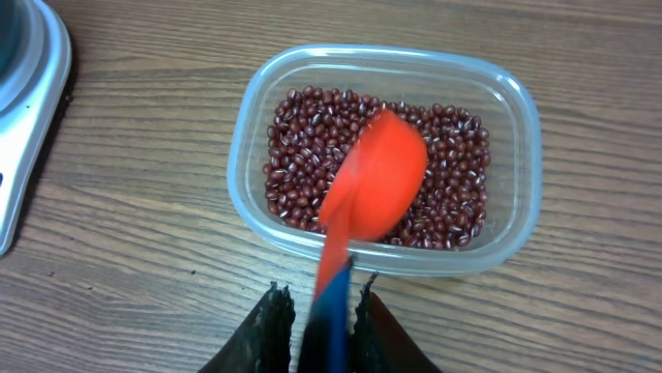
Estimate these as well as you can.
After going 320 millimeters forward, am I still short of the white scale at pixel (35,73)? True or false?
False.

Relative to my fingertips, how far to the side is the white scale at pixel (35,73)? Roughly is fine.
Left by 228 millimeters.

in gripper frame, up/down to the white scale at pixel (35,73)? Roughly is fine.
Up by 43 millimeters.

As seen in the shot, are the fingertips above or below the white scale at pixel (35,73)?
Below.

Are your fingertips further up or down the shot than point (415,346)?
Up.

